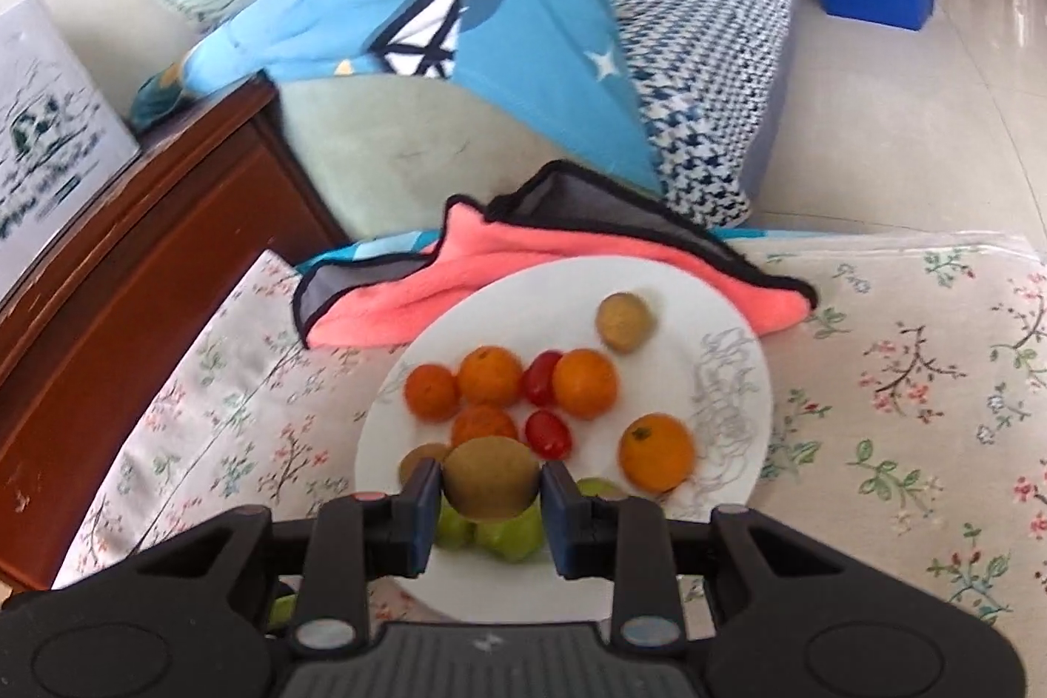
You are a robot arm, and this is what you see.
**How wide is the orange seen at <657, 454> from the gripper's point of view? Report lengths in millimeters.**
30

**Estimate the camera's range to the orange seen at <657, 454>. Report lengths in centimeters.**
20.1

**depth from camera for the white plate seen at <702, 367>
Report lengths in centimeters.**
23.8

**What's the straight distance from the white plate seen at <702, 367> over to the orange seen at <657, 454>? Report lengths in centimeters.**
5.9

